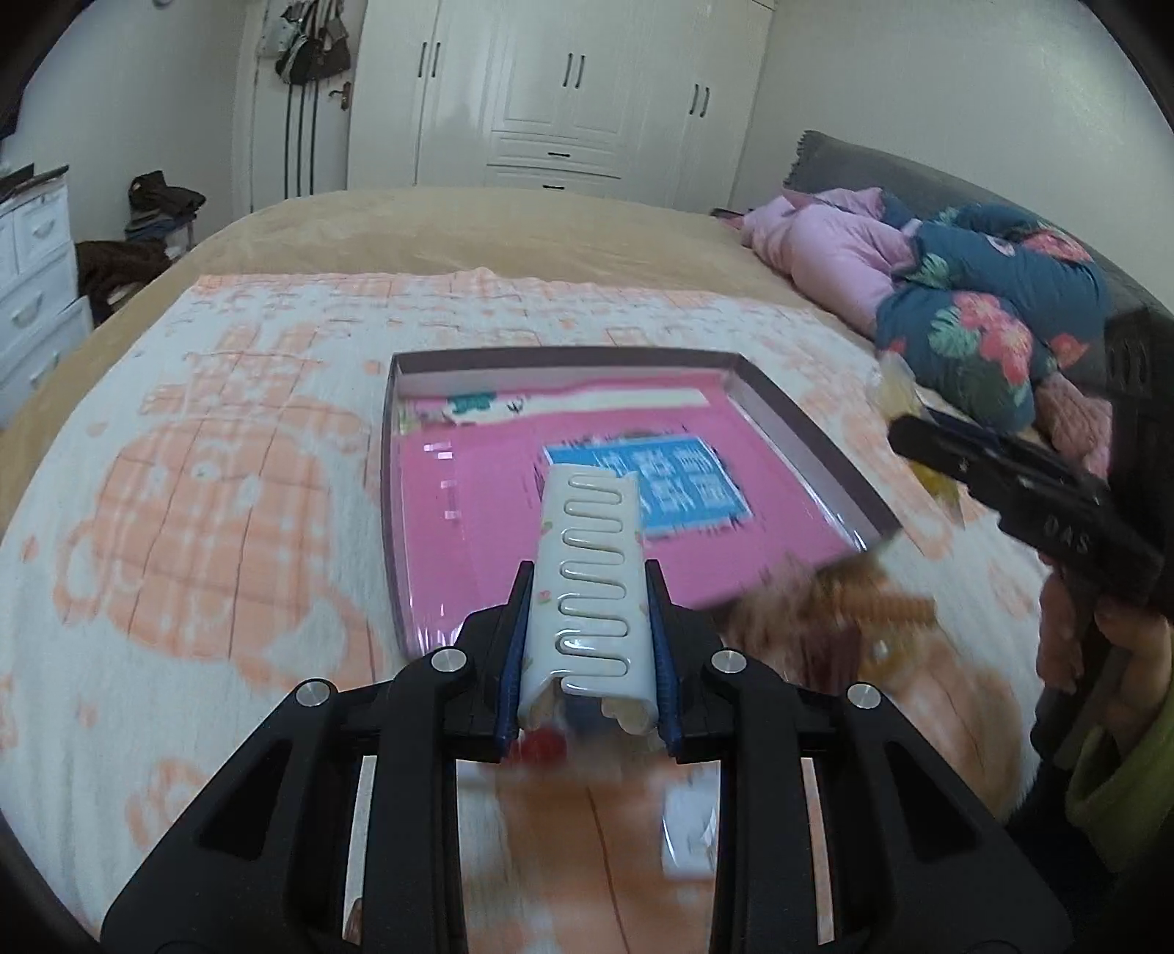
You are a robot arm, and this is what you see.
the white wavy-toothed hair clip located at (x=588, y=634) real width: 1.0 inches
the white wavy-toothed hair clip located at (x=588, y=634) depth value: 3.4 inches
